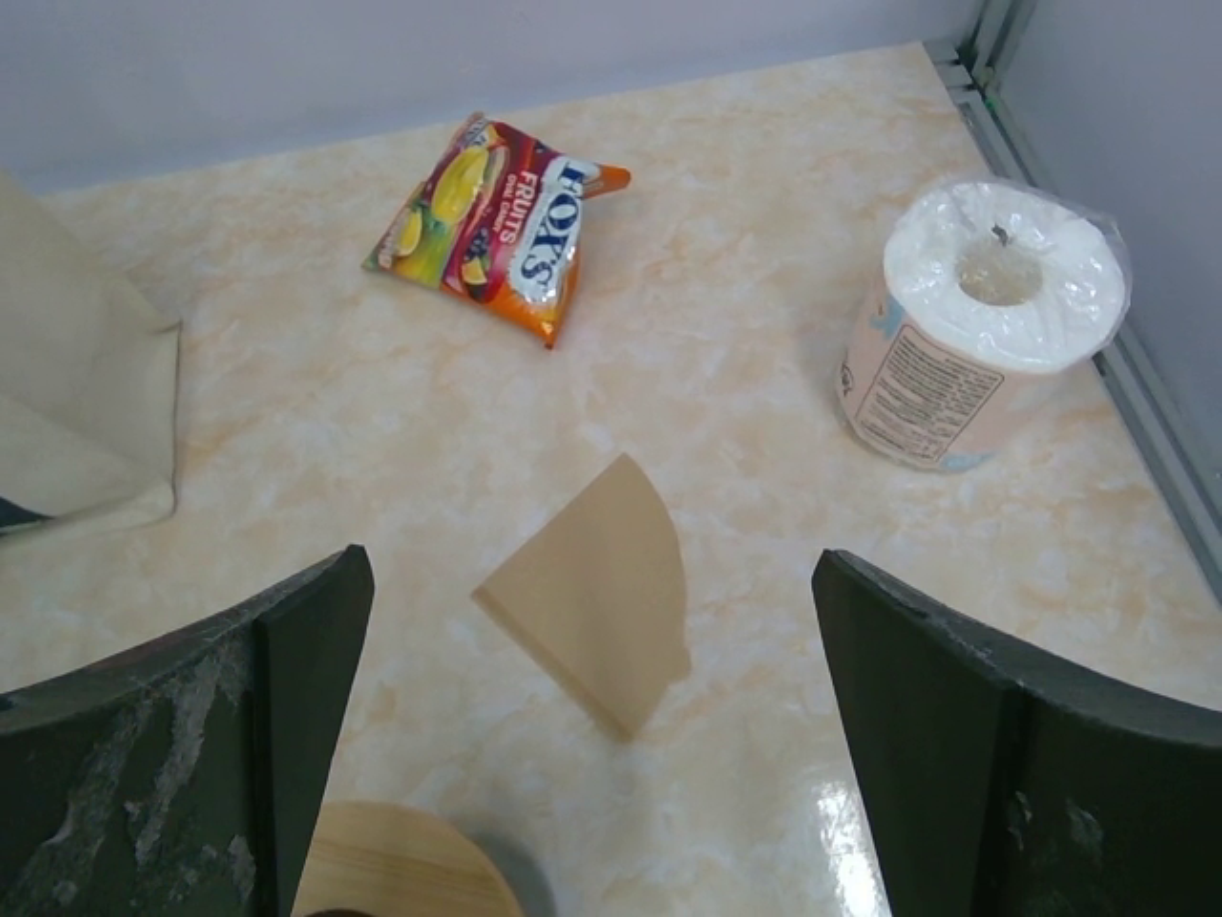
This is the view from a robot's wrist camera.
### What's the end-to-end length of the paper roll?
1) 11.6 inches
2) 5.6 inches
2

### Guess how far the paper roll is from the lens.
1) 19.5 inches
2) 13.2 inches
2

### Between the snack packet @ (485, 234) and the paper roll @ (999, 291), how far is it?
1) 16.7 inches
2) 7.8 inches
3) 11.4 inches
3

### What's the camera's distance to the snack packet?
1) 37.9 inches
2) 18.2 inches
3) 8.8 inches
2

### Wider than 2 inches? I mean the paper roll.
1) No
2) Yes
2

